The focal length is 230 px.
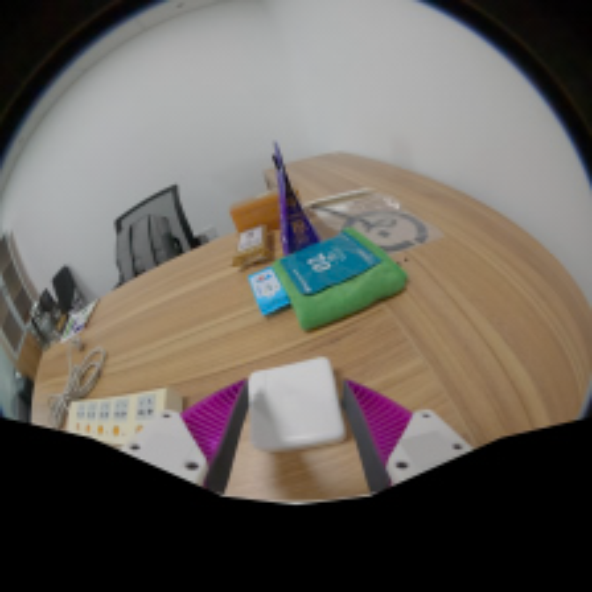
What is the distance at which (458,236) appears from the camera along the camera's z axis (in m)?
0.34

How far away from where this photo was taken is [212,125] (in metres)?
1.10

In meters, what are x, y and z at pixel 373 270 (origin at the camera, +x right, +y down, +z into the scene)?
(0.098, -0.031, 0.280)

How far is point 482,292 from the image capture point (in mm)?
238

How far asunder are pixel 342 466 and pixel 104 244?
197.0 cm

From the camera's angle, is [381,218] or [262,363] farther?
[381,218]

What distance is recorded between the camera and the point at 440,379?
0.18m

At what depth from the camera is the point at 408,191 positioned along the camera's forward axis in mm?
521

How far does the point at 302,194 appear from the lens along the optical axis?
2.111 feet

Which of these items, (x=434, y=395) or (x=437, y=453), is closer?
(x=437, y=453)

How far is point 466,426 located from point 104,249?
6.830 feet

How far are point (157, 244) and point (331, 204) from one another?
767mm

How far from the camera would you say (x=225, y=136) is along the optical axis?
1179 mm

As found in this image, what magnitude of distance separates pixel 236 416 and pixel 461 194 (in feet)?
2.30

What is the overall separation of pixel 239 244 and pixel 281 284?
15.3cm

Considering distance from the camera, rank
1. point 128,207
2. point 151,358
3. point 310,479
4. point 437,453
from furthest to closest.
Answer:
point 128,207 → point 151,358 → point 310,479 → point 437,453

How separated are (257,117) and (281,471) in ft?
5.47

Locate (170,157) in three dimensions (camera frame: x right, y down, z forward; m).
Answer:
(-0.820, -0.898, 1.133)

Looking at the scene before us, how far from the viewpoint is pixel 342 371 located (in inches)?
8.74

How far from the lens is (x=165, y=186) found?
124.2cm

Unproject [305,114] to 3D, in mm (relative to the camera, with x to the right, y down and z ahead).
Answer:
(61, -1242, 1230)

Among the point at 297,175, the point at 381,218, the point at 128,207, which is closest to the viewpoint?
the point at 381,218

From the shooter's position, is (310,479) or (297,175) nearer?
(310,479)
